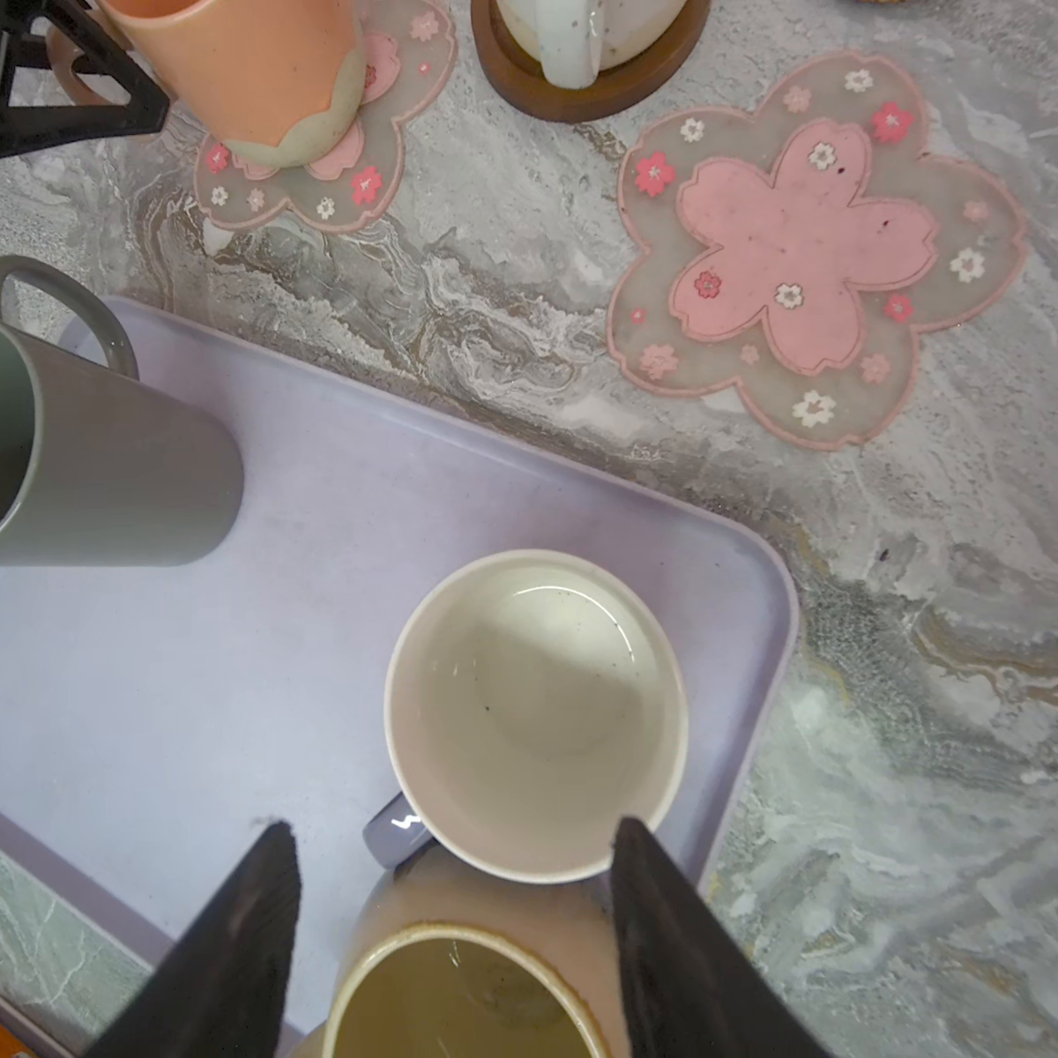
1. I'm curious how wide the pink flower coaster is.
approximately 143 millimeters
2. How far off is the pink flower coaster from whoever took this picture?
approximately 244 millimeters
